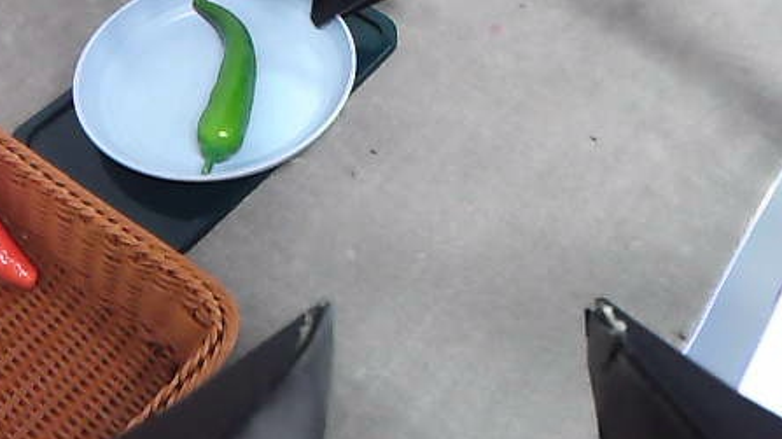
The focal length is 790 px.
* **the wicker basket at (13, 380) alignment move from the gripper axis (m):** left by 0.261, down by 0.206
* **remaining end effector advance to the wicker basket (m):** 0.284
